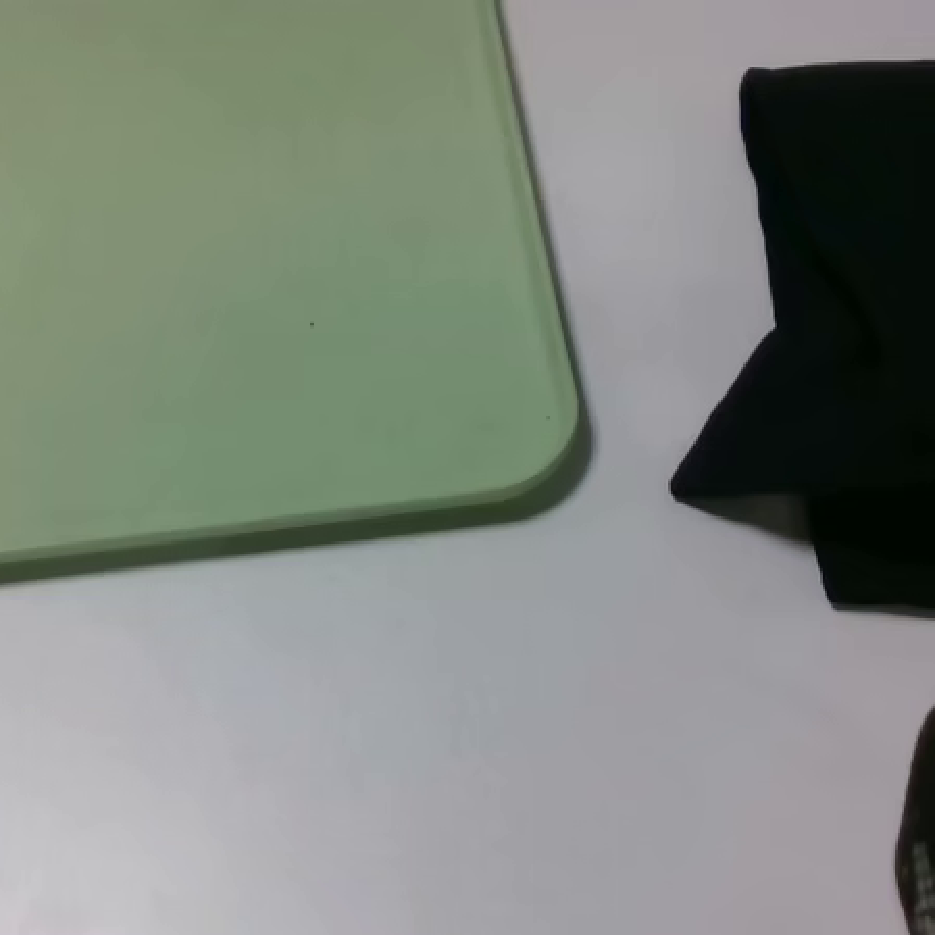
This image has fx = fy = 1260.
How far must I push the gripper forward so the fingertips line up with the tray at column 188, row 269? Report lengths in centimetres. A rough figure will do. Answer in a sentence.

The gripper's remaining advance to be level with the tray is 36 cm.

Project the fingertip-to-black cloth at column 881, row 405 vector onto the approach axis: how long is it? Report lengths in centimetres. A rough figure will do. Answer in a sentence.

The approach depth from the fingertips to the black cloth at column 881, row 405 is about 26 cm.

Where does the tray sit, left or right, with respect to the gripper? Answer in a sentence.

To reach the tray, the hand has to go left.

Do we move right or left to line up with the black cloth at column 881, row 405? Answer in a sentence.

The black cloth at column 881, row 405 is positioned to the gripper's right.

